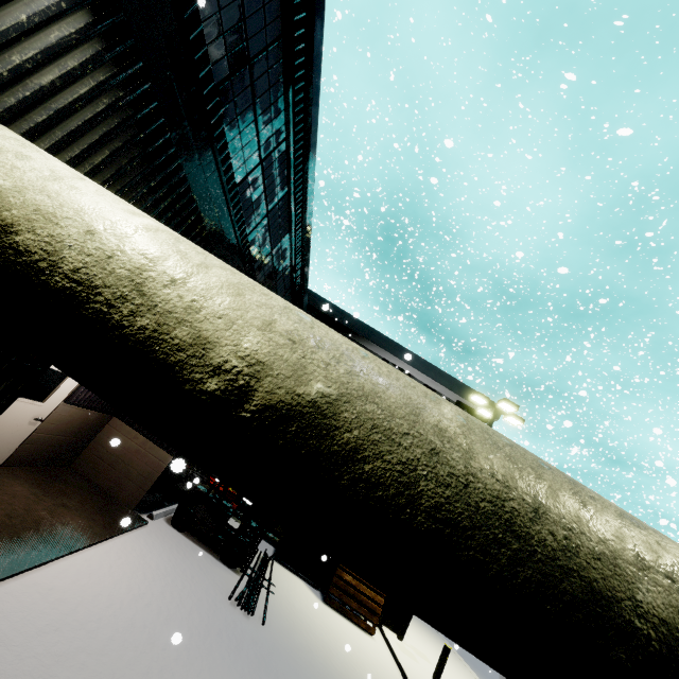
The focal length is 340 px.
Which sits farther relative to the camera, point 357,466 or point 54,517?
point 54,517

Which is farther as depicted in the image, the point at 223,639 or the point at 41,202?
the point at 223,639

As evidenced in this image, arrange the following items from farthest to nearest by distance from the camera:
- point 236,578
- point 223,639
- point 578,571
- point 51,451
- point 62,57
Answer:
point 236,578
point 51,451
point 223,639
point 62,57
point 578,571

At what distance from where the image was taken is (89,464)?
8.74m

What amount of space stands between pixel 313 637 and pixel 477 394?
36.1ft

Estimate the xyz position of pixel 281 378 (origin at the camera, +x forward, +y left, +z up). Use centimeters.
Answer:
(156, 27, -18)

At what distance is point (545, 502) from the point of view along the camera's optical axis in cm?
155

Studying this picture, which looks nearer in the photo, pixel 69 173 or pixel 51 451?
pixel 69 173

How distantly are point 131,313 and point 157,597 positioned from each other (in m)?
6.81

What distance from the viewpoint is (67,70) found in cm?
245

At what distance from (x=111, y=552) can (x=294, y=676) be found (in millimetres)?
4150

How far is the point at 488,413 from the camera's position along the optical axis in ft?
53.4

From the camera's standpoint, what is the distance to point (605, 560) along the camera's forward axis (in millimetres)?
1468

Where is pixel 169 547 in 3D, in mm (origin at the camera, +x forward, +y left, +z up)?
(8055, 4040, -4946)

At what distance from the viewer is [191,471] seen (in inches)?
449

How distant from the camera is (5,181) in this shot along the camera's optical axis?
5.78 ft

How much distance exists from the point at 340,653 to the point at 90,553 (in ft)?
21.4

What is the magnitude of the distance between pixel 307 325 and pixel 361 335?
51.9 feet

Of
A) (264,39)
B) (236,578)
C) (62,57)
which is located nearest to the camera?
(62,57)

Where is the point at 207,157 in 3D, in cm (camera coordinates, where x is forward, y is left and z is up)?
(414, 161, 222)

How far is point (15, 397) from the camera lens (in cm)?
359

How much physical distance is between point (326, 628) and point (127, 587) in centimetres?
622

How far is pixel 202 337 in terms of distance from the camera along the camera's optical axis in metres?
1.58
